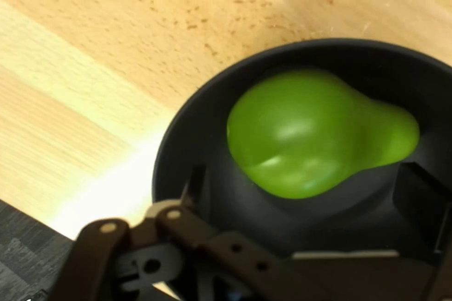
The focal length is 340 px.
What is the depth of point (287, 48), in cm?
12.3
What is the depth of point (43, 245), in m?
1.647
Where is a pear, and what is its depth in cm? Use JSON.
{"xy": [314, 134], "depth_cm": 13.1}
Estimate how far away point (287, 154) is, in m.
0.134
